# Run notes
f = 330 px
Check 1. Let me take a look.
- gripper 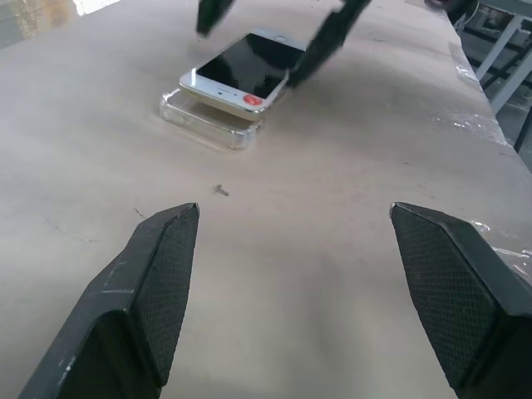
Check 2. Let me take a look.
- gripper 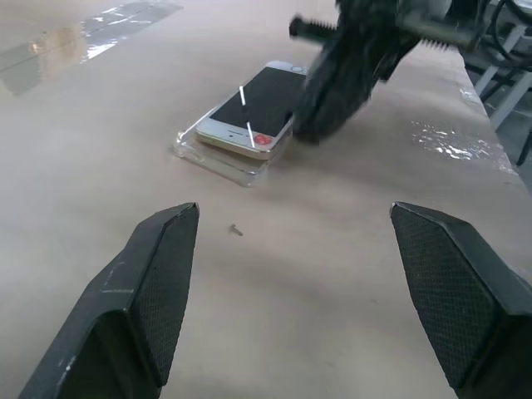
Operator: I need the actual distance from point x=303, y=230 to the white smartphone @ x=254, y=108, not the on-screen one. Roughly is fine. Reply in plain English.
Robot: Measured point to point, point x=303, y=230 and the white smartphone @ x=254, y=108 are 11 centimetres apart.
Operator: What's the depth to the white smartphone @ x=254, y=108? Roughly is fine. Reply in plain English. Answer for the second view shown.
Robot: From the lens, the white smartphone @ x=254, y=108 is about 23 centimetres away.
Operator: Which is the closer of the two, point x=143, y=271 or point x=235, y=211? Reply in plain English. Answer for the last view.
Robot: Between point x=143, y=271 and point x=235, y=211, the one more in the foreground is point x=143, y=271.
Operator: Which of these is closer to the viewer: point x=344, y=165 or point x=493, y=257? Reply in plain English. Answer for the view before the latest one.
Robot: Between point x=344, y=165 and point x=493, y=257, the one that comes first in depth is point x=493, y=257.
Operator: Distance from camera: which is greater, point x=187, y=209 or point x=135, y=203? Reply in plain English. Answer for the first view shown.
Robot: Between point x=135, y=203 and point x=187, y=209, the one that lies farther from the camera is point x=135, y=203.
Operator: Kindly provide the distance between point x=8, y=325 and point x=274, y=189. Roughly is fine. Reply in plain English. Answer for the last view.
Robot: A straight line from point x=8, y=325 to point x=274, y=189 would be 13 centimetres long.
